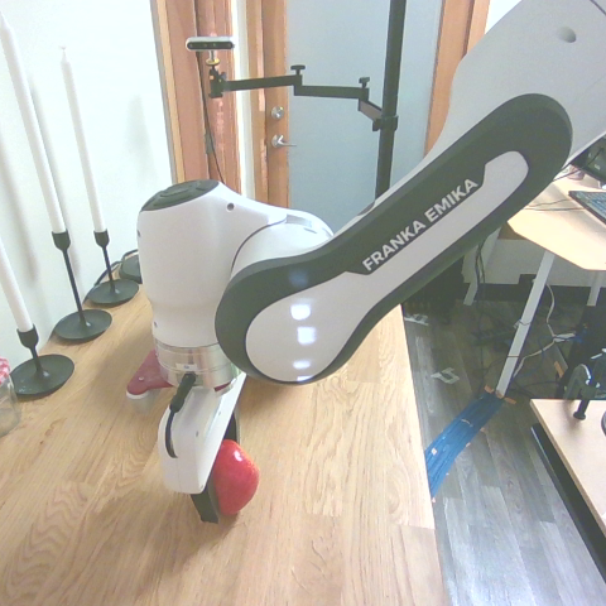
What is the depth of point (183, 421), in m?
0.426
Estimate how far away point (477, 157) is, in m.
0.295
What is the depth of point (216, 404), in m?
0.488
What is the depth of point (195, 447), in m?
0.423
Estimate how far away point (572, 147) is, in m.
0.313
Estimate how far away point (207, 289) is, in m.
0.414
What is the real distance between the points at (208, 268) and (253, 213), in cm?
5.7
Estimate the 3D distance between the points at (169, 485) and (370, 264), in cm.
26.5
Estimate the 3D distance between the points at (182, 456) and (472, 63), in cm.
36.7
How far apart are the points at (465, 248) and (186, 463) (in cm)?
27.6
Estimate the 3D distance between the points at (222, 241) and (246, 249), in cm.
2.2
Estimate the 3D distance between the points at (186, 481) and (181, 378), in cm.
8.9
